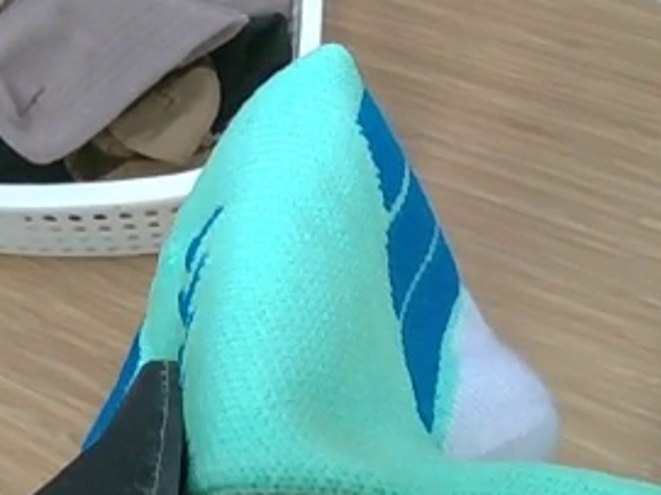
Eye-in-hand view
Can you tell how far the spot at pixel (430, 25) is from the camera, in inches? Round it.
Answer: 22 inches
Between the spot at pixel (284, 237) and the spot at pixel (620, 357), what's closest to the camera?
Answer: the spot at pixel (284, 237)
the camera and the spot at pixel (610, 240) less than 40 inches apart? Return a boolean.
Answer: true
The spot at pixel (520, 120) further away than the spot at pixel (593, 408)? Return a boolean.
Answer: true
